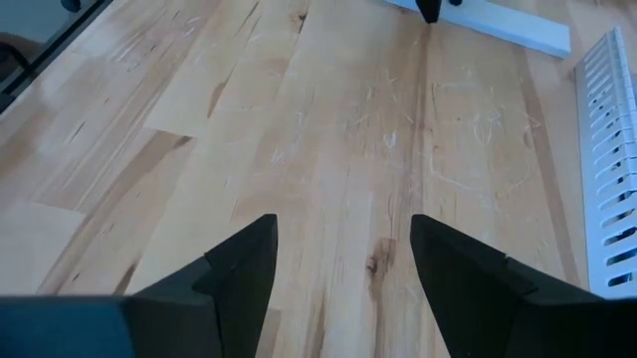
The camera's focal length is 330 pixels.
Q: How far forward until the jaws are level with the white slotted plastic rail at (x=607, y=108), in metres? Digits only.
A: 0.173
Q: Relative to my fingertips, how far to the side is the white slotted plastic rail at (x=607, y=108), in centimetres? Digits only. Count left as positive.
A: -22.7
